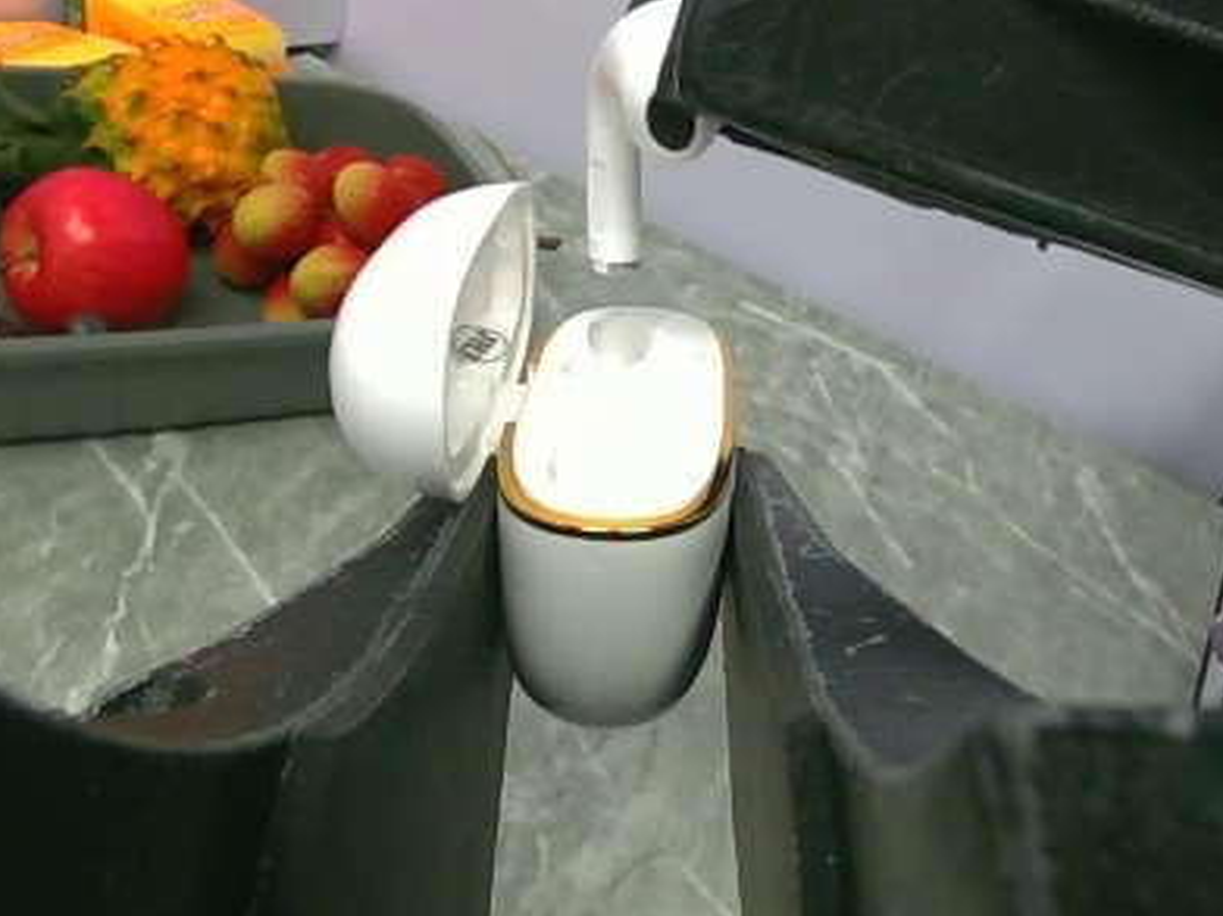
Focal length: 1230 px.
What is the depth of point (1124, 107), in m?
0.13
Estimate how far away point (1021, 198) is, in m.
0.13
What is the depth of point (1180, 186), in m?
0.13
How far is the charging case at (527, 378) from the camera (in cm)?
12.1
